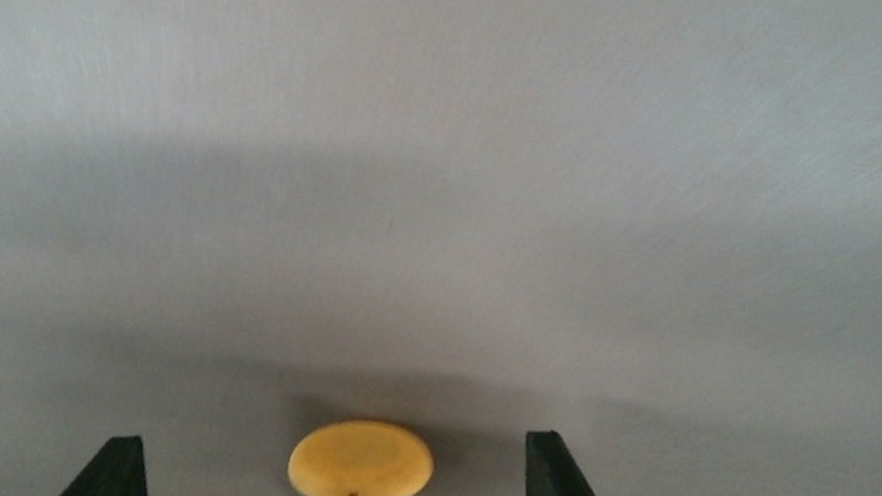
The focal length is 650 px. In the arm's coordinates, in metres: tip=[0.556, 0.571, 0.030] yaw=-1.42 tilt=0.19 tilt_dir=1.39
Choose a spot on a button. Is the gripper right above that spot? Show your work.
Button: pixel (361, 495)
Going straight down, the gripper lands at: (353, 416)
Gap right in the picture ≈ 0.006 m
Gap up in the picture ≈ -0.012 m
Picture right, in the arm's axes = (cos(yaw), sin(yaw)) = (cos(-1.42), sin(-1.42)) = (0.150, -0.989)
Picture up, in the arm's axes = (-sin(yaw), cos(yaw)) = (0.989, 0.150)
Move = gap right × picture right + gap up × picture up = 0.006 × (0.150, -0.989) + (-0.012) × (0.989, 0.150) = (-0.011, -0.008) m
New position = tip + move = (0.556, 0.571) + (-0.011, -0.008) = (0.545, 0.563) m
Length of the move = √((-0.011)² + (-0.008)²) = 0.014 m
Lined up (within 0.02 m)? 0.014 < 0.02, so yes
